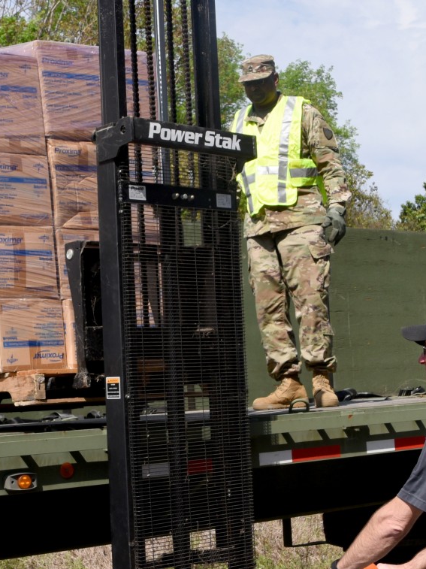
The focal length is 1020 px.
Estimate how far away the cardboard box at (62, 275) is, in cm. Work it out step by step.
Edge pixels: (68, 228), (68, 299)
Physical size ≈ 30.2 cm
Apparent size = 299 - 228 = 71 px
Distance from the camera = focal length × physical size / apparent size = 1020 × 30.2 / 71 = 433.9 cm
